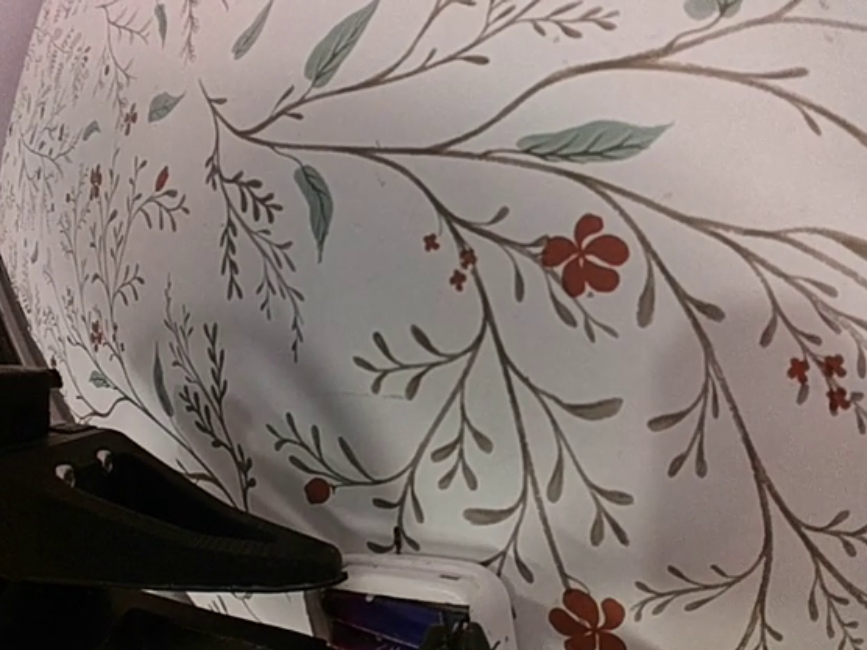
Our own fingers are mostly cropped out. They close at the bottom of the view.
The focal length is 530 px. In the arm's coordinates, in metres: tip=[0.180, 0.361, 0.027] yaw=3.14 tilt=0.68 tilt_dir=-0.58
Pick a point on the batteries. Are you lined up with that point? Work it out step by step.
Batteries: pixel (389, 616)
Spot straight below the gripper: (490, 610)
Gap right in the image ≈ -0.020 m
Gap up in the image ≈ -0.003 m
Image right, in the arm's axes = (cos(yaw), sin(yaw)) = (cos(3.14), sin(3.14)) = (-1.000, 0.002)
Image up, in the arm's axes = (-sin(yaw), cos(yaw)) = (-0.002, -1.000)
Move = gap right × image right + gap up × image up = -0.020 × (-1.000, 0.002) + (-0.003) × (-0.002, -1.000) = (0.020, 0.003) m
New position = tip + move = (0.180, 0.361) + (0.020, 0.003) = (0.200, 0.364) m
Distance to move = √(0.020² + 0.003²) = 0.02022 m
Lined up (within 0.02 m)? 0.02022 ≥ 0.02, so no
